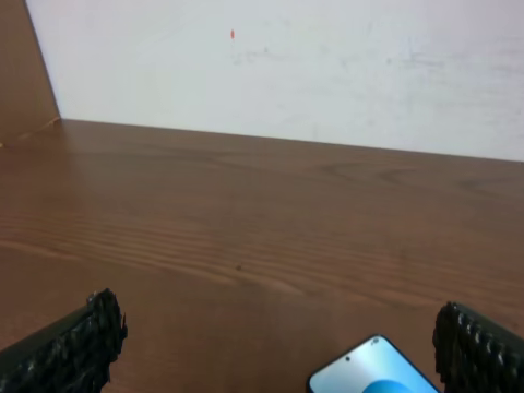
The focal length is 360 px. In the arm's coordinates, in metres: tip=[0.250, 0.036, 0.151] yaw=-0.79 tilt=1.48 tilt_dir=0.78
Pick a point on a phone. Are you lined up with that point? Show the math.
Phone: at (371, 370)
Spot straight below the gripper: below the picture
Error right in the picture ≈ 0.070 m
Error up in the picture ≈ 0.087 m
Picture right, in the arm's axes = (cos(yaw), sin(yaw)) = (cos(-0.79), sin(-0.79)) = (0.704, -0.710)
Picture up, in the arm's axes = (-sin(yaw), cos(yaw)) = (0.710, 0.704)
Move = error right × picture right + error up × picture up = 0.070 × (0.704, -0.710) + 0.087 × (0.710, 0.704) = (0.111, 0.012) m
Target = tip + move = (0.250, 0.036) + (0.111, 0.012) = (0.361, 0.048) m
Distance to move = √(0.111² + 0.012²) = 0.112 m
Lined up (within 0.02 m)? 0.112 ≥ 0.02, so no
